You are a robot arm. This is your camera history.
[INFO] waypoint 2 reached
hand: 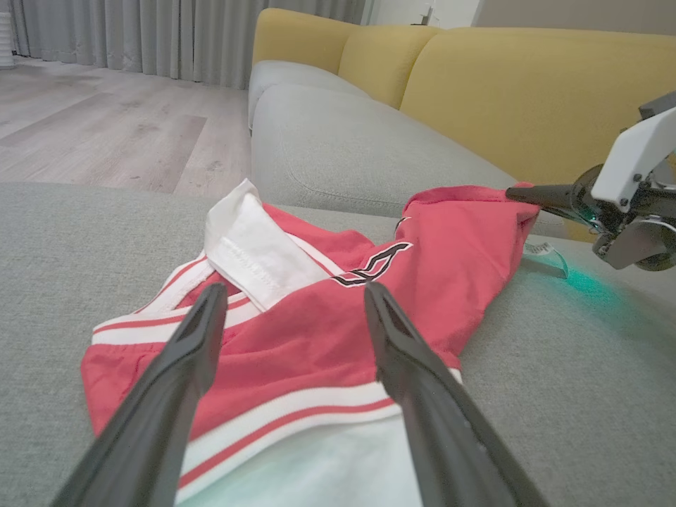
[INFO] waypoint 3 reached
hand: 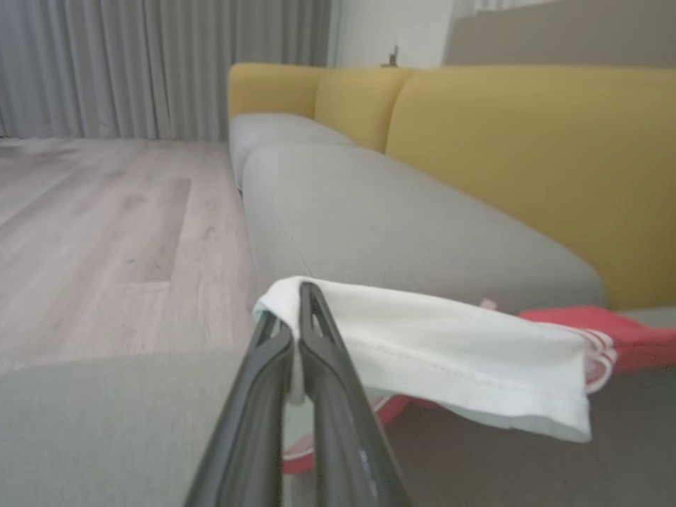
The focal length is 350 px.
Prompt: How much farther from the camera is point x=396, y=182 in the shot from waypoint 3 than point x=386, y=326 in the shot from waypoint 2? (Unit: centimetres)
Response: 85.8 cm.

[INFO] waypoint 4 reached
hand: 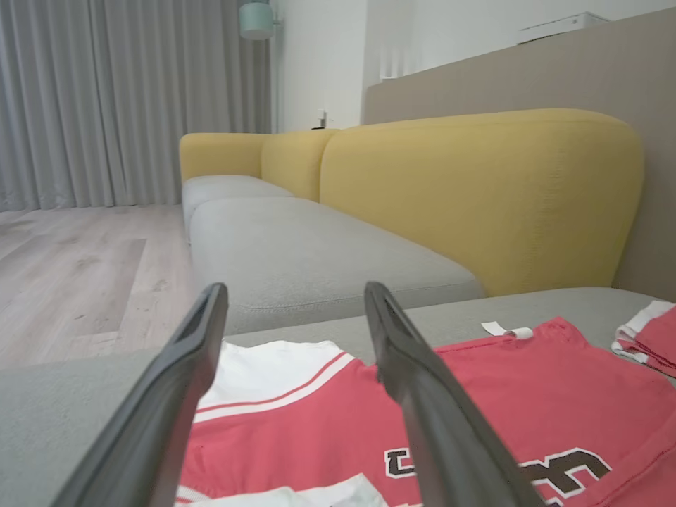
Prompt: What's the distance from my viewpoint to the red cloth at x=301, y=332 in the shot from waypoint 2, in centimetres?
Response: 17.2 cm.

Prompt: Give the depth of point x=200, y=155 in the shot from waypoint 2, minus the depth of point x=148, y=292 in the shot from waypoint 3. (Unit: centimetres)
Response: 53.7 cm.

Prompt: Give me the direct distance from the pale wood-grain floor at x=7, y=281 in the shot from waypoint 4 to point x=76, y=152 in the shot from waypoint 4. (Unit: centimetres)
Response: 212.0 cm.

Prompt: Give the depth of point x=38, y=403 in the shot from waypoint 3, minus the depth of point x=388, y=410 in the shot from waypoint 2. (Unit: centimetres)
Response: 7.7 cm.

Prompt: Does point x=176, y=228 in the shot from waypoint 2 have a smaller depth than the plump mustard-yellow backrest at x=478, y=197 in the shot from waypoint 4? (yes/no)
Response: Yes.

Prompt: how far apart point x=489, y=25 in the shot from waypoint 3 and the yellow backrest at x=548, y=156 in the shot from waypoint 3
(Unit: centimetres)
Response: 91.9 cm.

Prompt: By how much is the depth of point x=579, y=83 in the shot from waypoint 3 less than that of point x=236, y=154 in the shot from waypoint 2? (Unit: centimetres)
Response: 84.0 cm.

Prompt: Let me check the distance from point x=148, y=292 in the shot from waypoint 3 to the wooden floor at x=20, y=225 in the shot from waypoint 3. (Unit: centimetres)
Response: 82.3 cm.

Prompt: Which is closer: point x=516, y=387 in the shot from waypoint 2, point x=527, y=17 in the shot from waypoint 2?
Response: Point x=516, y=387 in the shot from waypoint 2.

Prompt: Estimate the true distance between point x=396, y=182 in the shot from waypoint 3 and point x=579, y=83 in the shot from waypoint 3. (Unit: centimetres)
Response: 42.9 cm.

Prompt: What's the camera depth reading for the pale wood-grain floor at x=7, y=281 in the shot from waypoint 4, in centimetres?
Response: 133.1 cm.

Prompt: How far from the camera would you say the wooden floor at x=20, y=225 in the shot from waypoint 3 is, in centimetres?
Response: 124.7 cm.

